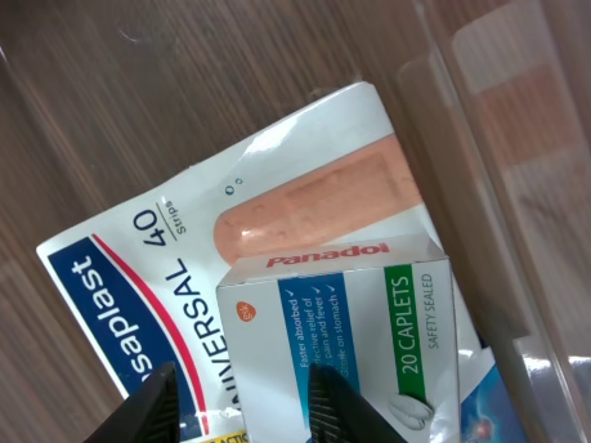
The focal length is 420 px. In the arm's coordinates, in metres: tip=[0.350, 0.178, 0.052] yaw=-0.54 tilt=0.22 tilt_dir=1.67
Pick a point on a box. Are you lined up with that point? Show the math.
Box: at (343, 307)
Spot straight below the gripper: (254, 383)
Offset right in the picture ≈ 0.019 m
Offset up in the picture ≈ 0.022 m
Picture right, in the arm's axes = (cos(yaw), sin(yaw)) = (cos(-0.54), sin(-0.54)) = (0.858, -0.514)
Picture up, in the arm's axes = (-sin(yaw), cos(yaw)) = (0.514, 0.858)
Move = offset right × picture right + offset up × picture up = 0.019 × (0.858, -0.514) + 0.022 × (0.514, 0.858) = (0.028, 0.009) m
Target = tip + move = (0.350, 0.178) + (0.028, 0.009) = (0.378, 0.187) m
Distance to move = √(0.028² + 0.009²) = 0.029 m
Lined up (within 0.02 m)? 0.029 ≥ 0.02, so no
